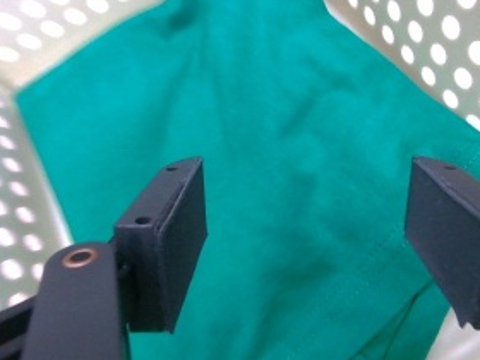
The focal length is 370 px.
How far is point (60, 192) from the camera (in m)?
0.172
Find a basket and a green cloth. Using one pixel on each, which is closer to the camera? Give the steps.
Basket: pixel (11, 9), depth ≈ 19.8 cm
Green cloth: pixel (230, 79), depth ≈ 17.7 cm
Compare the depths: 17.7 < 19.8
Answer: green cloth
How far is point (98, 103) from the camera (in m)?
0.187
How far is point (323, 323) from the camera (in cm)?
13.9
